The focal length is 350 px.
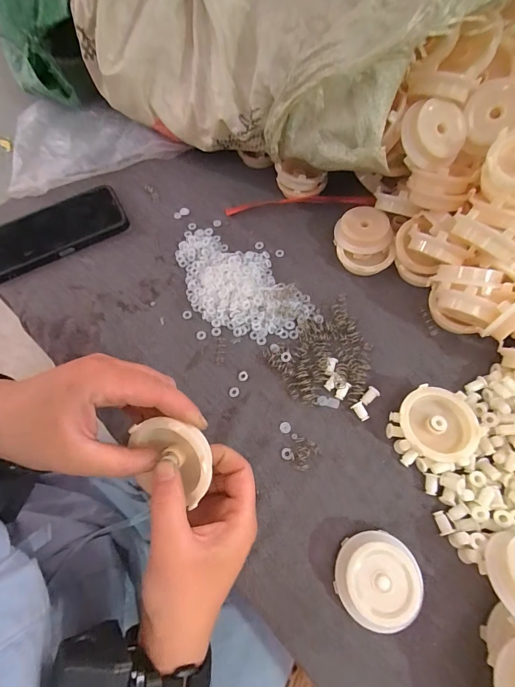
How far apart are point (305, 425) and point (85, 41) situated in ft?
1.737

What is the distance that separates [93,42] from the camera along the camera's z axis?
42.4 centimetres

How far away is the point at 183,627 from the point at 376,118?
15.14 inches

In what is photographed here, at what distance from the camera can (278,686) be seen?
335 mm

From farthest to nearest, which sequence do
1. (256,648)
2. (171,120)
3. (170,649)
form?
1. (171,120)
2. (256,648)
3. (170,649)

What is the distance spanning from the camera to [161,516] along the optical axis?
194 millimetres

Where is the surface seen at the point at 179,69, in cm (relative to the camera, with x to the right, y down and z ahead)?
(-9.1, -32.0, 40.4)

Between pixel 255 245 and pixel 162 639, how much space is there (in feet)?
1.115

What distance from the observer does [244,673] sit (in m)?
0.308

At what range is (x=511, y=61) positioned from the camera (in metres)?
0.299

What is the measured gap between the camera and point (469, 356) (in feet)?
1.044

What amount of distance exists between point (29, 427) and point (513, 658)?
0.307 metres

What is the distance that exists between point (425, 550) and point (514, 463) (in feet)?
0.305

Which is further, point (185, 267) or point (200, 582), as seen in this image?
point (185, 267)

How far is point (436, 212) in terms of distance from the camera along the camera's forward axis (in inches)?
12.56

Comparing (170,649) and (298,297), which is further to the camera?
(298,297)

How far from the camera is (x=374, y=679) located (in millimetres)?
226

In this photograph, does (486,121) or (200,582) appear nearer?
(200,582)

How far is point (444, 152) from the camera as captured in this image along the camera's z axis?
0.970ft

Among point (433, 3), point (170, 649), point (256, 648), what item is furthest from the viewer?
point (256, 648)

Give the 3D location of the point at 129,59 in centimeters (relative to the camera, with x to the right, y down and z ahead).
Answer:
(-15.1, -33.6, 41.0)

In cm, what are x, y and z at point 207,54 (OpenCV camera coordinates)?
(-5.3, -30.5, 36.5)

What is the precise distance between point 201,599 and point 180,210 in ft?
1.245
